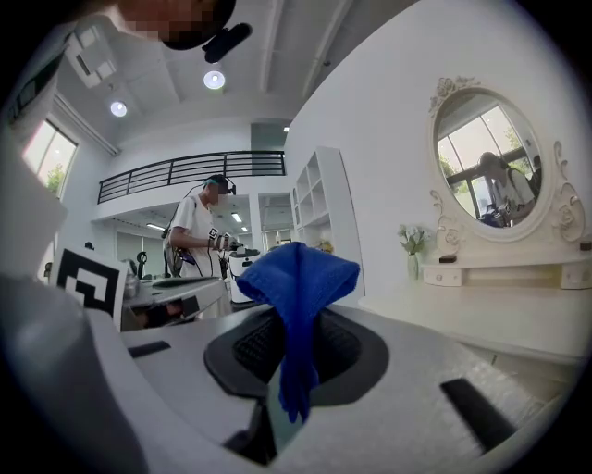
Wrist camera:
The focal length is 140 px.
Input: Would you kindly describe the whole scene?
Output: A gripper holds a blue cloth in the foreground of a bright, white-walled room. On the right is a white dressing table with an ornate mirror and a vase of flowers, while a person in a cap and white shirt stands further back. A black railing runs along an upper level behind them.
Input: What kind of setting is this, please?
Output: It is a bright indoor room with white walls, a high ceiling and a railed upper level.
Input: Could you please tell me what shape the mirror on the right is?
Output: Oval
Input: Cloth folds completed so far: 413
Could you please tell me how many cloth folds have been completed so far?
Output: So far, 413 cloth folds have been completed.
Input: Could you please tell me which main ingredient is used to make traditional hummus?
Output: Chickpeas
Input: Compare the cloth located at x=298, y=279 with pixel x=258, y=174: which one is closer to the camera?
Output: cloth located at x=298, y=279
